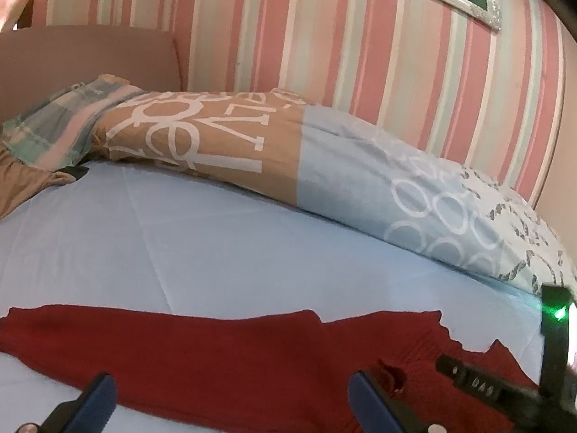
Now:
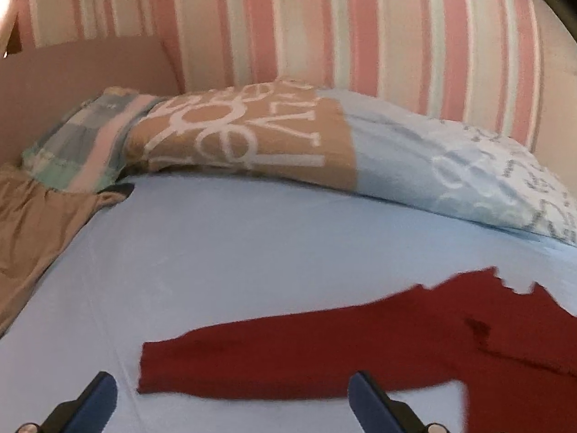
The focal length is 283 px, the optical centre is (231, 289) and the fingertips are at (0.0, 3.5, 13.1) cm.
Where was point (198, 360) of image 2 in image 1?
[39, 333]
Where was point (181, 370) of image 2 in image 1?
[23, 338]
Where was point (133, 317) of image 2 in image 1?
[24, 286]
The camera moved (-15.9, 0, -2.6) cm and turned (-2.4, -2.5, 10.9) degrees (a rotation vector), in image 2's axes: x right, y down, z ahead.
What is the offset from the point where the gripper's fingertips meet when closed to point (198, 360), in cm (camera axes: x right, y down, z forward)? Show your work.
Match in image 1: (39, 333)
Lens distortion: too large to triangulate
Depth ≈ 30.3 cm
Right of the camera ≈ -3.5 cm
Down from the camera ≈ 7.8 cm
From the fingertips = (right, down, depth) − fingertips = (-3.5, 7.8, 30.3) − (0.0, 3.5, 13.1) = (-3.5, 4.3, 17.2) cm
Between the fingers? no
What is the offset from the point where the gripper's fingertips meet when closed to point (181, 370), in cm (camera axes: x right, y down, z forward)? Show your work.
Match in image 1: (23, 338)
Lens distortion: too large to triangulate
Depth ≈ 29.4 cm
Right of the camera ≈ -5.3 cm
Down from the camera ≈ 8.8 cm
From the fingertips = (right, down, depth) − fingertips = (-5.3, 8.8, 29.4) − (0.0, 3.5, 13.1) = (-5.3, 5.3, 16.3) cm
Between the fingers? no
